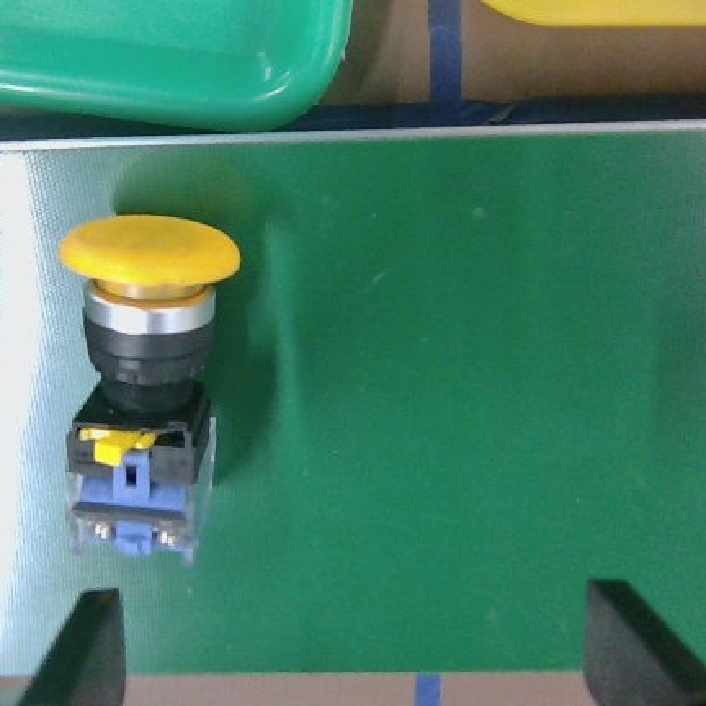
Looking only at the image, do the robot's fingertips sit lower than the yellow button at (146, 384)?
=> Yes.
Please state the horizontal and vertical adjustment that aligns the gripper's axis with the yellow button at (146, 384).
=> Left by 0.044 meters and up by 0.044 meters.
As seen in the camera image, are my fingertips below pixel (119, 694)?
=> No.
